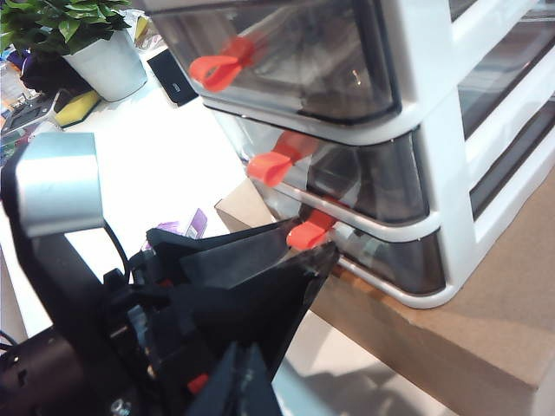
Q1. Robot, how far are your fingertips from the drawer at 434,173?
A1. From the fingertips, the distance to the drawer at 434,173 comes to 8.7 cm.

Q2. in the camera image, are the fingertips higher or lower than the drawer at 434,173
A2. The fingertips are lower in the camera image.

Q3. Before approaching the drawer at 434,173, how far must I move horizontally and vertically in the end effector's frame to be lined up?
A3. The alignment correction needed for the drawer at 434,173 in the gripper frame is 5.9 cm to the right and 2.1 cm up.

